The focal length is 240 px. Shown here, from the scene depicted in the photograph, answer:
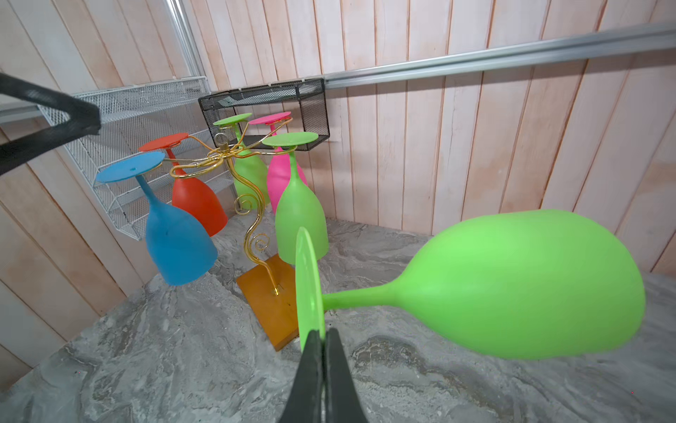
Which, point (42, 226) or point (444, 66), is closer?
point (444, 66)

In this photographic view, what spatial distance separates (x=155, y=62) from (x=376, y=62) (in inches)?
24.29

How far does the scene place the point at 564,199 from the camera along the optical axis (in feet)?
1.555

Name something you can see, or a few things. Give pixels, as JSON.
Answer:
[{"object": "green wine glass", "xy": [530, 286]}, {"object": "wine glass rack", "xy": [262, 201]}]

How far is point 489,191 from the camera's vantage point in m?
0.533

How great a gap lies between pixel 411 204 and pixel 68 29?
893 mm

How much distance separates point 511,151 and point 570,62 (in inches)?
5.96

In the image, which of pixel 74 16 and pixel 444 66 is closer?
pixel 444 66

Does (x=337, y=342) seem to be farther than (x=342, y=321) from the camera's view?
No

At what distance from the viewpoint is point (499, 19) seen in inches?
16.13

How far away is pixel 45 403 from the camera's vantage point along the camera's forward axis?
414 mm

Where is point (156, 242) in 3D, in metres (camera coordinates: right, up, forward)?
(-0.223, -0.044, 0.320)

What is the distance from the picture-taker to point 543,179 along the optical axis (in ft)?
1.564

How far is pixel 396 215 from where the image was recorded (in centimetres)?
67.5

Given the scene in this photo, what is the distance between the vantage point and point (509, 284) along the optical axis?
10.2cm

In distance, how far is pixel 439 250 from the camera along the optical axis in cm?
12.0

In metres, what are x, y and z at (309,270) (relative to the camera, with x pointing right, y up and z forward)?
(-0.006, -0.027, 0.108)

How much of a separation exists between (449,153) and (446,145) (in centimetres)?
1.8
